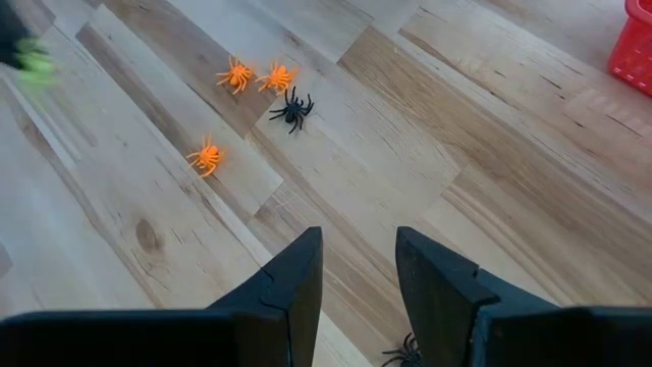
### How far ahead of the fingertips, along the approach axis, is the small orange plastic spider at pixel 209,156 in centimeters? Spell it out.
sixteen centimetres

### From the jaws, how far left or right is the black spider at pixel 295,111 in centimeters? Spell it out.
left by four centimetres

### what depth is the black spider at pixel 295,111 at
(Unit: centimeters) Spell it out.
twenty-five centimetres

### To have my jaws aim straight at the black spider at pixel 295,111, which way in my camera view: up or down?
up

